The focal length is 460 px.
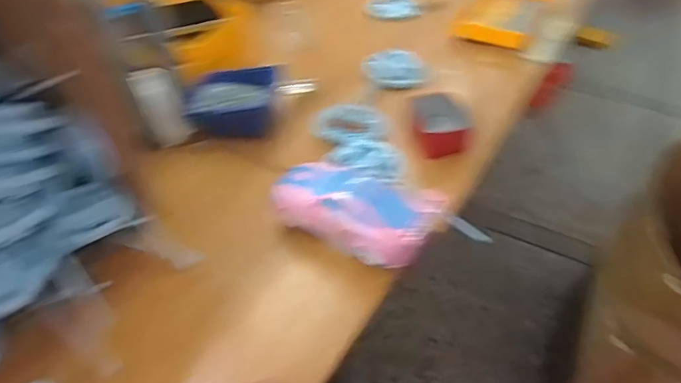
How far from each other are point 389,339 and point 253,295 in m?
0.77

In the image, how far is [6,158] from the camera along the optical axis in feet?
1.73

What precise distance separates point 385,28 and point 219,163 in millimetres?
527

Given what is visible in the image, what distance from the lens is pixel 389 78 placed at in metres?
0.83

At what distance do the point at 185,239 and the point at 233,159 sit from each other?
0.17 m

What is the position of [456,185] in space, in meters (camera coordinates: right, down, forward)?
(0.176, -0.008, 0.698)

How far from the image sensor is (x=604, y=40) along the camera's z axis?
2.07 m

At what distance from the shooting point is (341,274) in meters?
0.58

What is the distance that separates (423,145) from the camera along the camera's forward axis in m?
0.71

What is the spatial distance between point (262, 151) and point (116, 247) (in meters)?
0.26

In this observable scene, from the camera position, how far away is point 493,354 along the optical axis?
1181 mm

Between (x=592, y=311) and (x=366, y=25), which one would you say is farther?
(x=366, y=25)

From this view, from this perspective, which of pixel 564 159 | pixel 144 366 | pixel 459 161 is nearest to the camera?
pixel 144 366

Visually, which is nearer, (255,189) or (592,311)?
(255,189)

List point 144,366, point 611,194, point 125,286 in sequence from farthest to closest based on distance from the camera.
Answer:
1. point 611,194
2. point 125,286
3. point 144,366

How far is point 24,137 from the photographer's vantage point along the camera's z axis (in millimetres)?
542

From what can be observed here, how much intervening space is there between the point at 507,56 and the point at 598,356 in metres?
0.60

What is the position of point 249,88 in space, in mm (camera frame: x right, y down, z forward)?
(-143, -161, 747)

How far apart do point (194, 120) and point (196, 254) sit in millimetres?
258

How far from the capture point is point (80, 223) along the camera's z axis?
1.816 feet

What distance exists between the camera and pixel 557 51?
2.24 m

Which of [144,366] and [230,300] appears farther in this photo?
[230,300]

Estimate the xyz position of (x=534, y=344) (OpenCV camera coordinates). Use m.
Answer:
(0.503, 0.396, 1.167)
